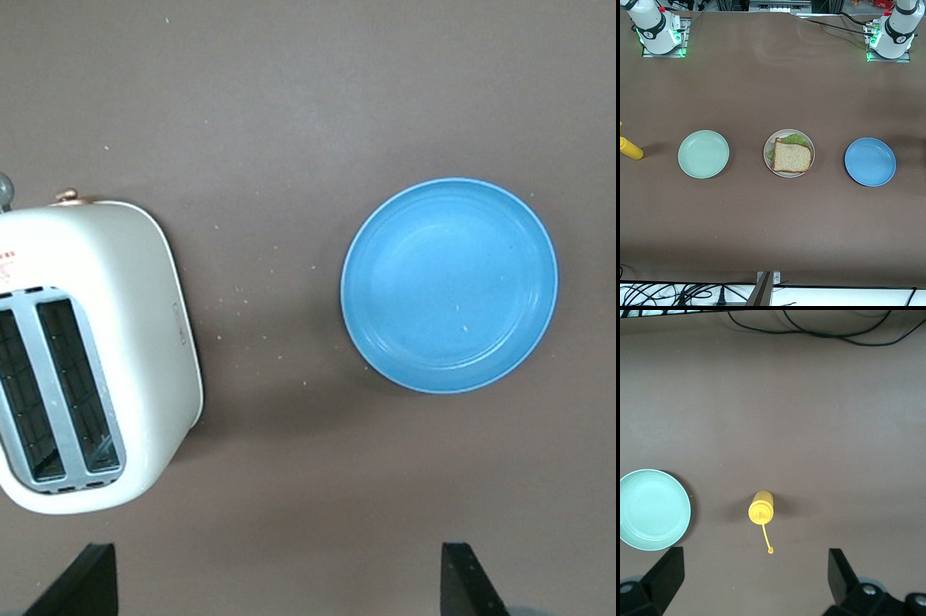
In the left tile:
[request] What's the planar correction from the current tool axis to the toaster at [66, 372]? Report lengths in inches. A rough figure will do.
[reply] 7 inches to the left and 1 inch up.
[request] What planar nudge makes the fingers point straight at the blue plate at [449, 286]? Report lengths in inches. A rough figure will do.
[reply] The offset is 5 inches to the right and 3 inches up.
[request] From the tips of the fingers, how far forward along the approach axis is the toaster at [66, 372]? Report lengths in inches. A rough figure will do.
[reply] About 9 inches, forward only.
